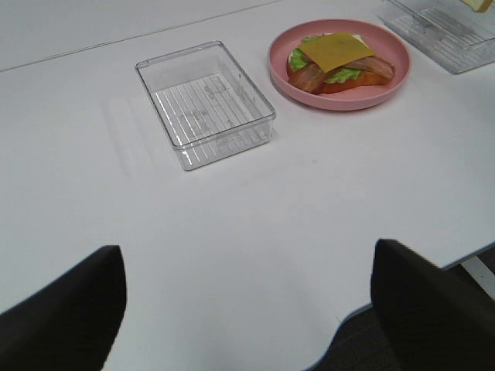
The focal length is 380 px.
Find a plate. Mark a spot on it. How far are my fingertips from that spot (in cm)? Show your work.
Where the fingertips would meet: at (245, 268), depth ≈ 12.1 cm
Plate: at (387, 45), depth ≈ 59.4 cm
Forward = object depth - fingertip depth = 59.4 - 12.1 = 47.3 cm
Right of the fingertips ≈ 21.9 cm
Down from the fingertips ≈ -22.1 cm
Distance = sqrt(forward^2 + right^2 + down^2) = sqrt(47.3^2 + 21.9^2 + (-22.1)^2) = 56.6 cm
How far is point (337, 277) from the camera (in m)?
0.371
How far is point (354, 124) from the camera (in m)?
0.513
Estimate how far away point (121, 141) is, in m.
0.509
